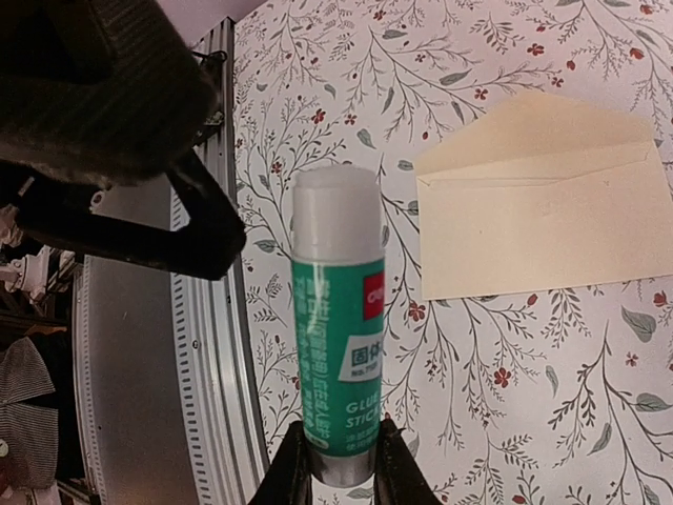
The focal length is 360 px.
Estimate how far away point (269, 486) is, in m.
0.062
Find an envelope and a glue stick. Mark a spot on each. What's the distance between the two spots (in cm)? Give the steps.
Envelope: pixel (545, 195), depth: about 25.1 cm
Glue stick: pixel (338, 249), depth: about 6.4 cm
Offset in the image plane: about 17.1 cm
Depth offset = 25.1 - 6.4 = 18.7 cm
Straight-line distance = sqrt(offset in the image plane^2 + depth offset^2) = sqrt(17.1^2 + 18.7^2) = 25.3 cm
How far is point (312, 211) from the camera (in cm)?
6.4
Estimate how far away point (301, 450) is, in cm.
7.7
